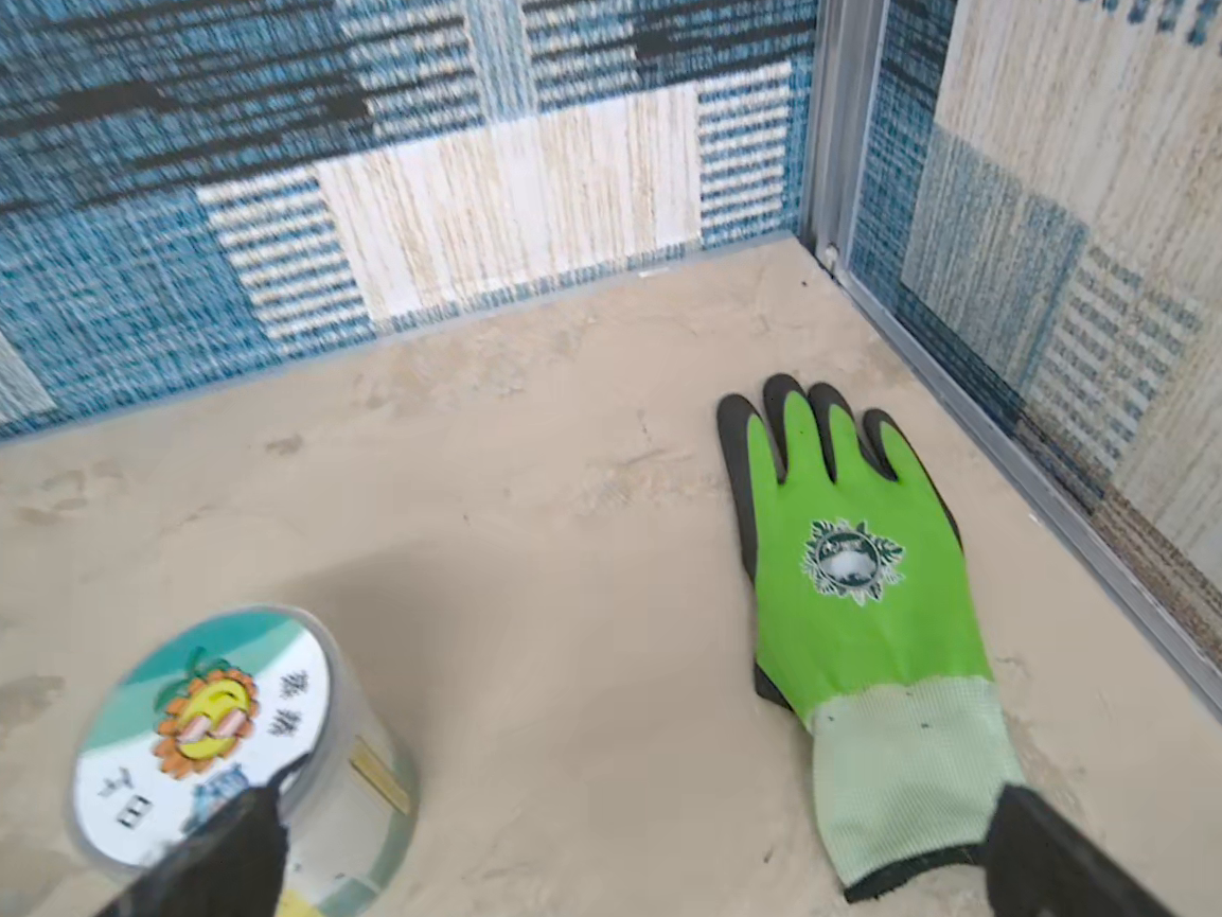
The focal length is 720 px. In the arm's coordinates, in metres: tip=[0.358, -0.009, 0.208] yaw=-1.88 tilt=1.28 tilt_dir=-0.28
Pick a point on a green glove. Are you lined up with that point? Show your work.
Green glove: pixel (857, 597)
Spot straight below the gripper: below the picture
Error right in the picture ≈ 0.086 m
Error up in the picture ≈ 0.149 m
Picture right, in the arm's axes = (cos(yaw), sin(yaw)) = (cos(-1.88), sin(-1.88)) = (-0.304, -0.953)
Picture up, in the arm's axes = (-sin(yaw), cos(yaw)) = (0.953, -0.304)
Move = error right × picture right + error up × picture up = 0.086 × (-0.304, -0.953) + 0.149 × (0.953, -0.304) = (0.116, -0.127) m
New position = tip + move = (0.358, -0.009) + (0.116, -0.127) = (0.474, -0.136) m
Length of the move = √(0.116² + (-0.127)²) = 0.172 m
Lined up (within 0.02 m)? 0.172 ≥ 0.02, so no
